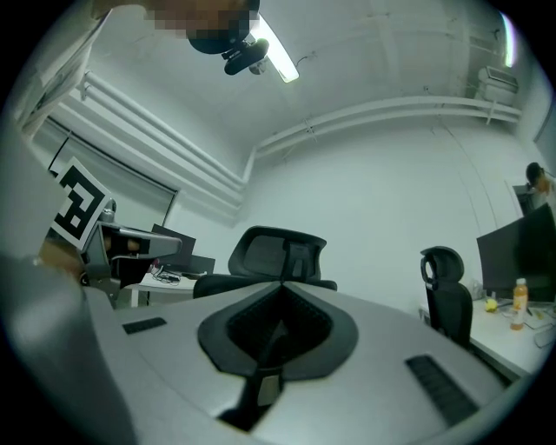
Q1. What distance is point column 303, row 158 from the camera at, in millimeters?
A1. 1931

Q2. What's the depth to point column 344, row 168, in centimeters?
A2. 150.4

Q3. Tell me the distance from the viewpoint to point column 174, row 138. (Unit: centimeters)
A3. 100.3

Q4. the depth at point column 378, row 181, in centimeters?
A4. 122.7

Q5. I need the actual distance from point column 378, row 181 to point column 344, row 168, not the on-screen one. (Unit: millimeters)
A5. 451

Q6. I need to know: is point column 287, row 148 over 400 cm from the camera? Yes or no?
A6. no

